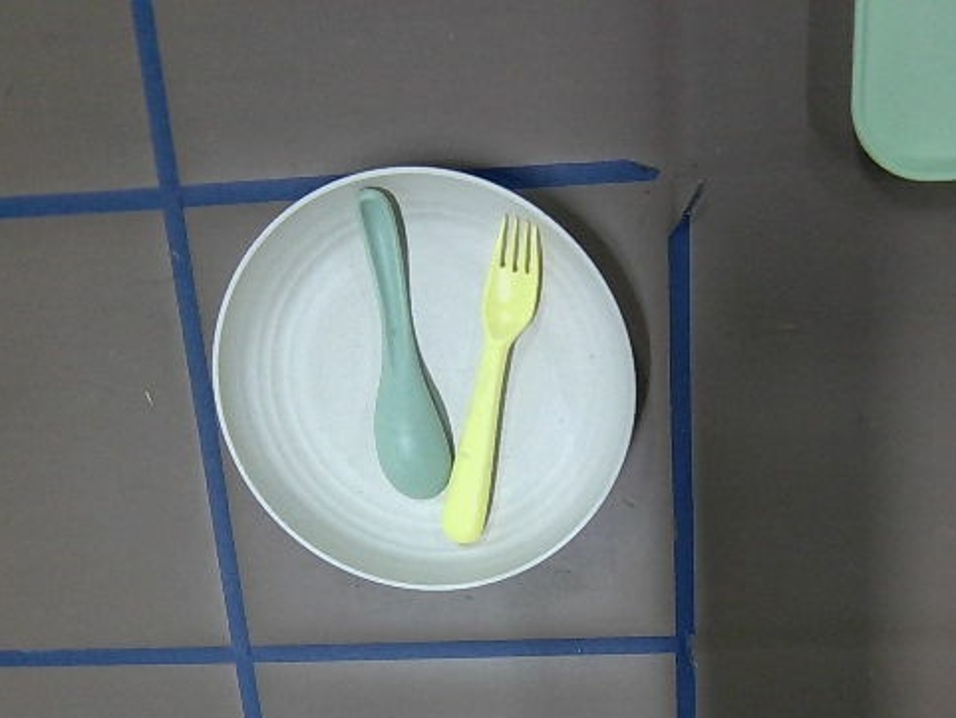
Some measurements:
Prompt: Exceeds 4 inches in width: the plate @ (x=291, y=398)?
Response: yep

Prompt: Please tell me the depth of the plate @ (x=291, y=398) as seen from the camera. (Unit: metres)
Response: The depth is 0.460 metres.

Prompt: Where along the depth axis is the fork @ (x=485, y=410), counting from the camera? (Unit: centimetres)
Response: Depth: 44.9 centimetres.

